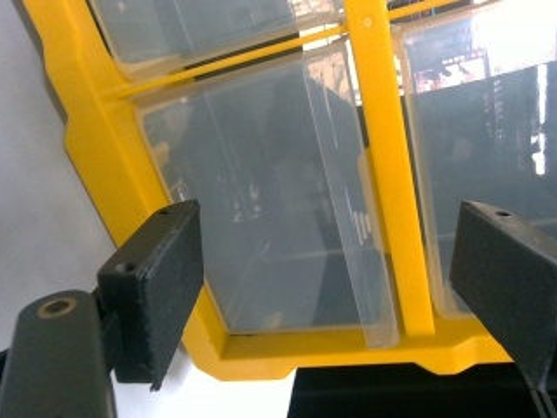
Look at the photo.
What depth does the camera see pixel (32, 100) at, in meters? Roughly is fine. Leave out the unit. 0.13
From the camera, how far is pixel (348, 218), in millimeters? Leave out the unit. 130
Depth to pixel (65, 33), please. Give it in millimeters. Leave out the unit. 124
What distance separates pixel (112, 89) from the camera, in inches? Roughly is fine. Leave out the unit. 5
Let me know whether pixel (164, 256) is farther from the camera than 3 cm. Yes.
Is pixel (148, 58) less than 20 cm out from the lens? Yes.
